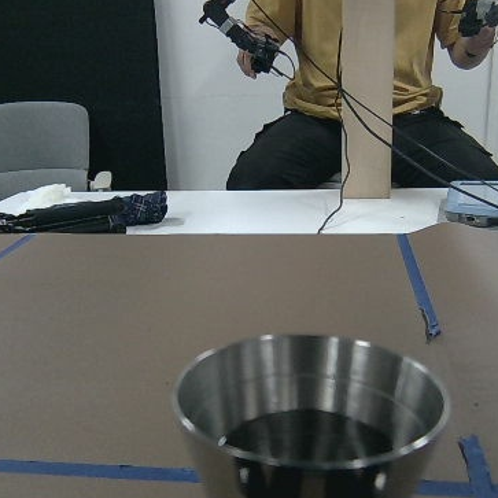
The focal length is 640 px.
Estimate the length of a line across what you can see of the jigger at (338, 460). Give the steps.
True span ≈ 6.6 cm
Edges: (194, 460), (425, 460)
Apparent span = 425 − 194 = 231 px
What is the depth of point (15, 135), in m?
2.298
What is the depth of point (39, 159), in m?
2.333
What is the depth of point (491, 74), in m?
2.352
